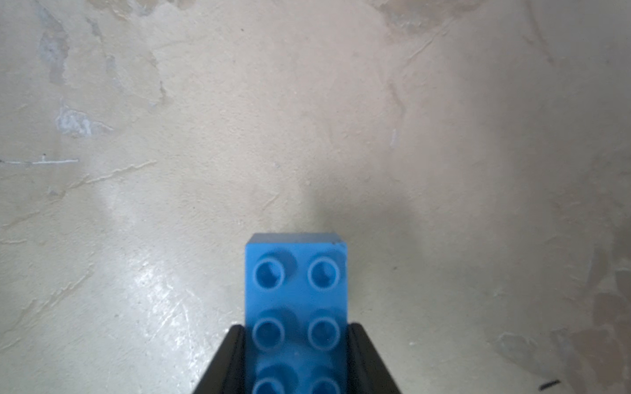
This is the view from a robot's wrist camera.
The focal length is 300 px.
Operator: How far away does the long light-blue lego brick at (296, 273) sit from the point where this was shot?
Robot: 0.092 metres from the camera.
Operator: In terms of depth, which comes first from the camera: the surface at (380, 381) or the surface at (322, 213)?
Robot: The surface at (380, 381) is closest.
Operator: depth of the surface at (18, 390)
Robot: The surface at (18, 390) sits about 0.144 metres away.
